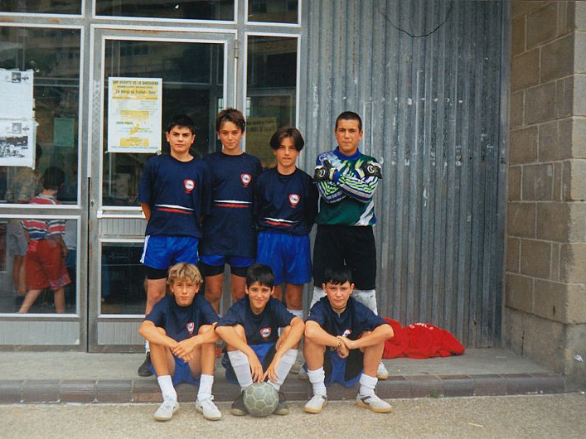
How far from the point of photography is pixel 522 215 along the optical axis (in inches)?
264

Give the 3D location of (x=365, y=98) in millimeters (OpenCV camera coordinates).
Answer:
(654, -1094, 6833)

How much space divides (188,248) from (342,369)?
1518 millimetres

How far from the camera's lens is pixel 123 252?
21.8 ft

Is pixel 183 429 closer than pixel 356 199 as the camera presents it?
Yes

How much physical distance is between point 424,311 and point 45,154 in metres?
3.70

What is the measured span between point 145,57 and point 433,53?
2602 millimetres

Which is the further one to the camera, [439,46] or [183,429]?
[439,46]

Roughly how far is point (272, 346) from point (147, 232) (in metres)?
1.35

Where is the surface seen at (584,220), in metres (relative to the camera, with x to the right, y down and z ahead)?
(2.33, 0.01, 6.01)

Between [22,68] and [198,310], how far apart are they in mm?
2792

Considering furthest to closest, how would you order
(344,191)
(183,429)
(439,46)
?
(439,46), (344,191), (183,429)

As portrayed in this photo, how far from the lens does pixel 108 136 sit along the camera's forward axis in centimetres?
660

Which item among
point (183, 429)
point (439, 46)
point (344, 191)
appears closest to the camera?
point (183, 429)

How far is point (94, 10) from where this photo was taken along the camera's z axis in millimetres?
6577

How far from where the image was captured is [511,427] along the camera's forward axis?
16.9 ft

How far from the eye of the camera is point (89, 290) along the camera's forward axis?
662cm

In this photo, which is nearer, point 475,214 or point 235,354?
point 235,354

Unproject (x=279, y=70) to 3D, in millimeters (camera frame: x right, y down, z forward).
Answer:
(-119, -1334, 6754)

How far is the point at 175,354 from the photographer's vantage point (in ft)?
17.3

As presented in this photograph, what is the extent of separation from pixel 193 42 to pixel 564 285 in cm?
377

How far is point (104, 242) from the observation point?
6.61 meters

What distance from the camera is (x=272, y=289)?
5.54 metres
